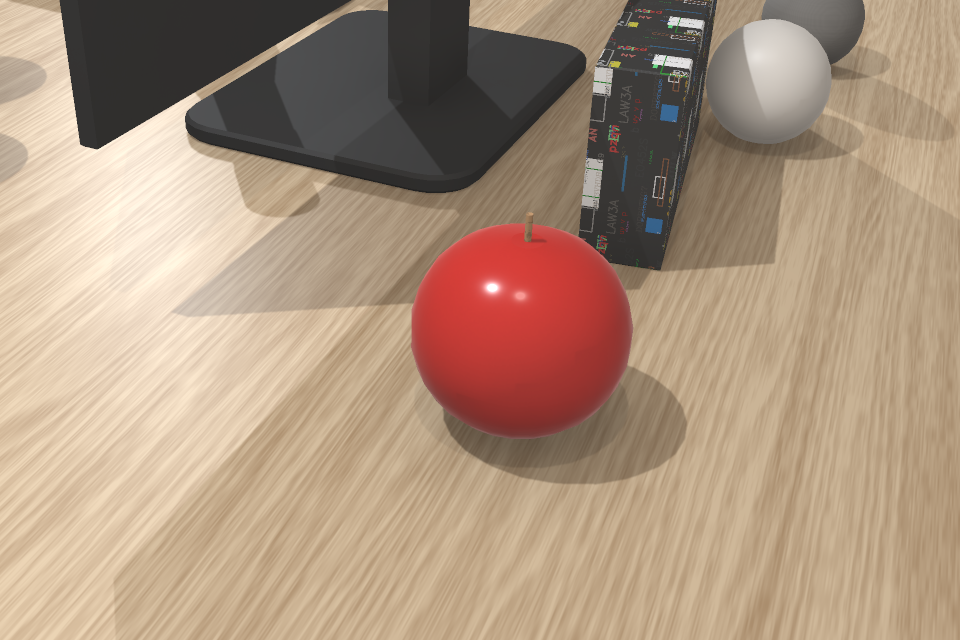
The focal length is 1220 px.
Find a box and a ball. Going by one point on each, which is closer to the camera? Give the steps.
Box: pixel (644, 127), depth ≈ 51.7 cm
Ball: pixel (768, 81), depth ≈ 63.2 cm
Compare the depths: 51.7 < 63.2
Closer to the camera: box
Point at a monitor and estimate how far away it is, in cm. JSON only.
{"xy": [319, 82], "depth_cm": 69.8}
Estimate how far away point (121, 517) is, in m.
0.398
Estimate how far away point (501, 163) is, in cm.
64.0
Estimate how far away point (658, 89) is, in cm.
50.7
